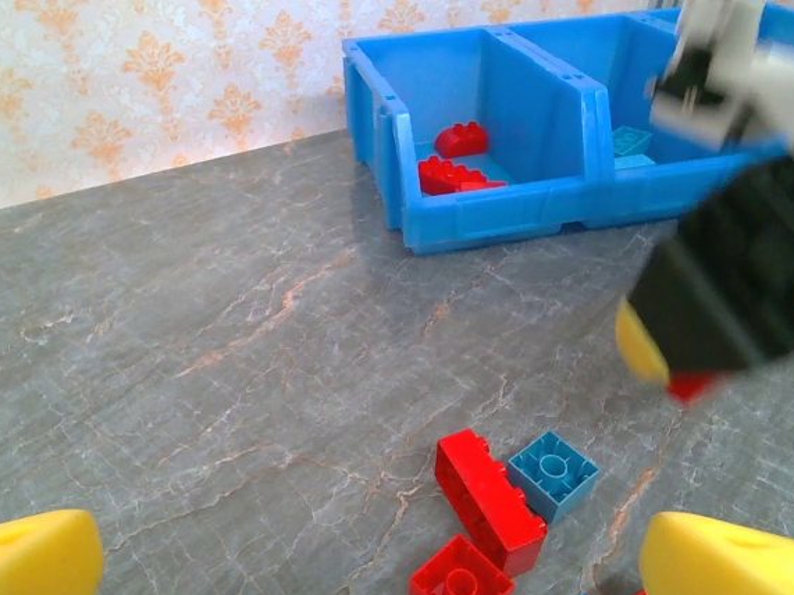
Moving the gripper left: does that take it away from the studded blue brick seen at column 551, row 471? Return a boolean.
True
Which way in the image should the gripper move, vertically, to close in on the blue bin seen at column 551, row 86? Reply with up or down.
Up.
Is your hand currently to the right of the blue bin seen at column 551, row 86? Return a boolean.
False
Answer farther or closer: relative to the camera, which way must the blue bin seen at column 551, row 86 move to reach the studded blue brick seen at column 551, row 471?
Closer.
Judging by the image, which way, down or up, should the blue bin seen at column 551, row 86 go to reach the studded blue brick seen at column 551, row 471?
Down.
